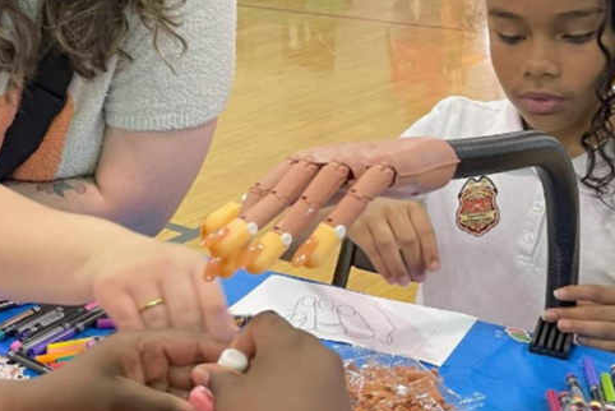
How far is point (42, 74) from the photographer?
1376 mm

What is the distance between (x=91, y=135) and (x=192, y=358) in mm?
616

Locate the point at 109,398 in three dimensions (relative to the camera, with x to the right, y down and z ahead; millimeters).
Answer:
(-172, 169, 925)

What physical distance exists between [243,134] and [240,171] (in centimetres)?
43

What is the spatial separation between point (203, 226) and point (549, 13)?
84 cm

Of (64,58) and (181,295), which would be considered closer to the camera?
(181,295)

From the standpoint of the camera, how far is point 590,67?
5.04ft

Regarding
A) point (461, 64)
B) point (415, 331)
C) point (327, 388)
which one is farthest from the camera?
point (461, 64)

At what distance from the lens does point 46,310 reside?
1248 mm

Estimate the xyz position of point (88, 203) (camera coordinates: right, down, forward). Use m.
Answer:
(-0.31, 0.00, 1.49)

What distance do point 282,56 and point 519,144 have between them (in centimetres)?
434

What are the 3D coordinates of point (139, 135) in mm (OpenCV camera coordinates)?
(-234, -97, 1488)

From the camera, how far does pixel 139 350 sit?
94 centimetres

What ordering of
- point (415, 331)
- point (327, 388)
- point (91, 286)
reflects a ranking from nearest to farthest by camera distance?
point (327, 388)
point (91, 286)
point (415, 331)

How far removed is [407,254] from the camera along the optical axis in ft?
4.64

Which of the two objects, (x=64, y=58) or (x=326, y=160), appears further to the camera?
(x=64, y=58)

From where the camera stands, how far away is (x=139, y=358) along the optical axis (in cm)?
94

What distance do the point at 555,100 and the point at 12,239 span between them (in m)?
0.82

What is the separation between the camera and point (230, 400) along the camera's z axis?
787mm

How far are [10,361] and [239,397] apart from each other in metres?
0.46

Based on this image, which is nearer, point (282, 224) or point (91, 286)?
point (282, 224)

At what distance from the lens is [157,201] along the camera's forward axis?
61.7 inches

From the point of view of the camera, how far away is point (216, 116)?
155cm
